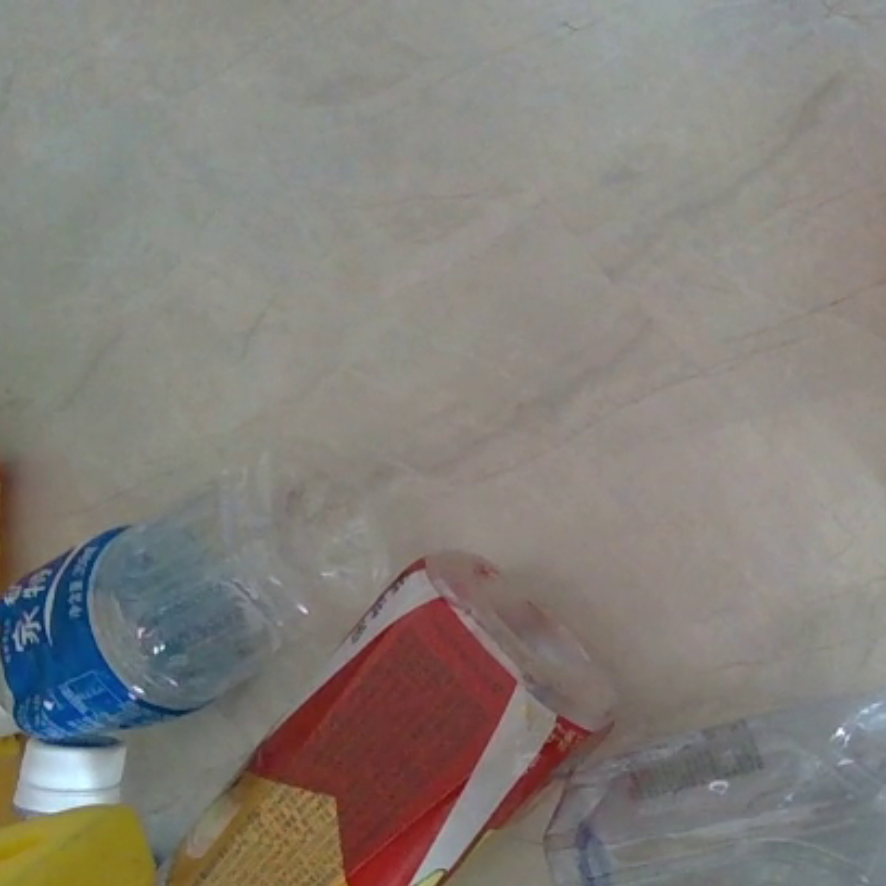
After the wrist spins the camera 180 degrees about its viewing axis, where does the blue-labelled bottle at pixel (161, 613) appear, right or left?
1. left
2. right
Answer: 2.
To drag the blue-labelled bottle at pixel (161, 613) toward the middle of the image, which side of it do you hold, left or right?
1. right
2. left
Answer: 1.
